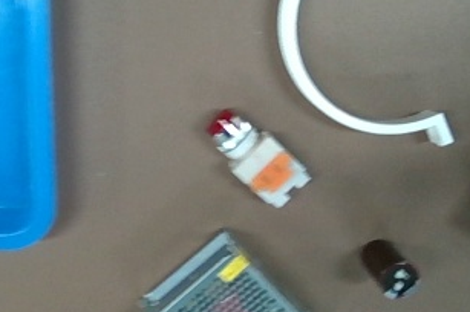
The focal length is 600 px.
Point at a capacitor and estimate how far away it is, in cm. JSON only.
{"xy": [398, 277], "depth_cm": 44.0}
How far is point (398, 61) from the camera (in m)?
0.45
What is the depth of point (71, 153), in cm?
46.3
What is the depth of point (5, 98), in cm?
45.1
